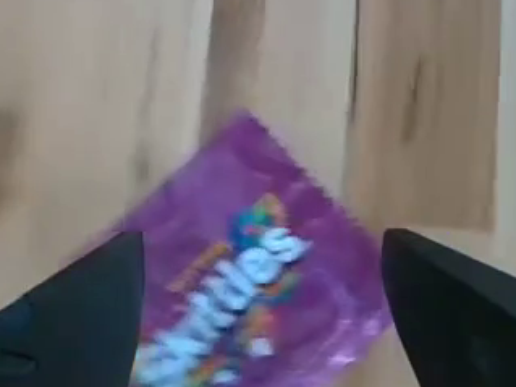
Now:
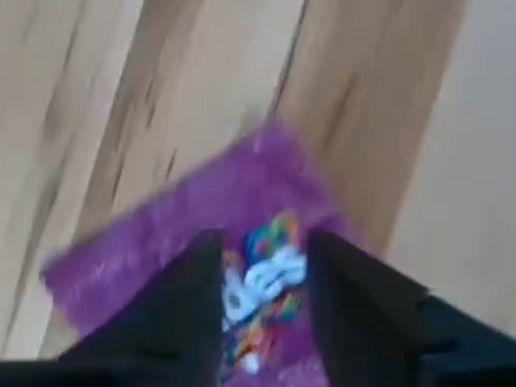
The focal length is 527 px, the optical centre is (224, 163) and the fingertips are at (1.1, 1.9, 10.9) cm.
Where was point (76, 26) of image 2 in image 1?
[151, 82]
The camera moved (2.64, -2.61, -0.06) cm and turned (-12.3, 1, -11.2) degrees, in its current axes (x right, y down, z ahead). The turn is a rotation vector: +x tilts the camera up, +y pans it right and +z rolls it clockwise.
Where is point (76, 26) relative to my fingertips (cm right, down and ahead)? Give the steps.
Match in image 1: (151, 82)
Lens distortion: small
Corrected for the turn = (151, 82) rotated by (12.3, -1, 11.2) degrees = (167, -54)
Shift in x = 167 - 76 = 91 px
Pixels from centre = 167 - 224 = -57 px
Depth = (focal length · move right - pixels from centre · move ahead) / shift = (527 · 2.64 - (-57) · (-0.06)) / 91 = (1391.28 - 3.42) / 91 = 1387.86 / 91 = 15.3 cm
Right of the camera = (x - centre x) · depth / focal length = (76 - 224) · 15.3 / 527 = -4.3 cm
Down from the camera = (y - centre y) · depth / focal length = (26 - 163) · 15.3 / 527 = -4.0 cm
From the fingertips = (right, down, depth) - fingertips = (-4.3, -4.0, 15.3) - (1.1, 1.9, 10.9) = (-5.4, -5.9, 4.4) cm
Is that point where the fingertips would close? no
